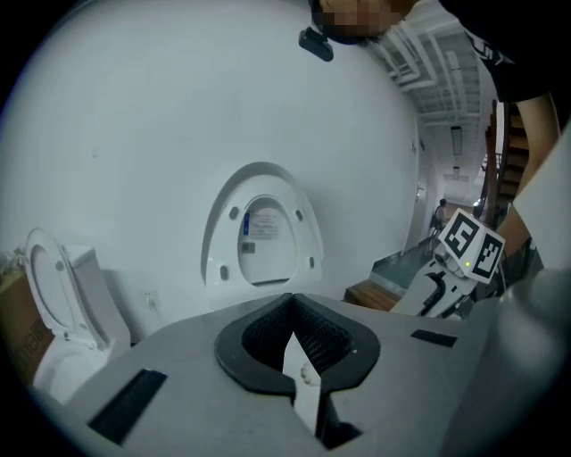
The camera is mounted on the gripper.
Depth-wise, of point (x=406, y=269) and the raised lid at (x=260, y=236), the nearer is the raised lid at (x=260, y=236).
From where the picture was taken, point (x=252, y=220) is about 47.6 cm away.
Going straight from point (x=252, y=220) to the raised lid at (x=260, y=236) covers 6.6 cm.
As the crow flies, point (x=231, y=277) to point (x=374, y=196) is 107.7 cm.
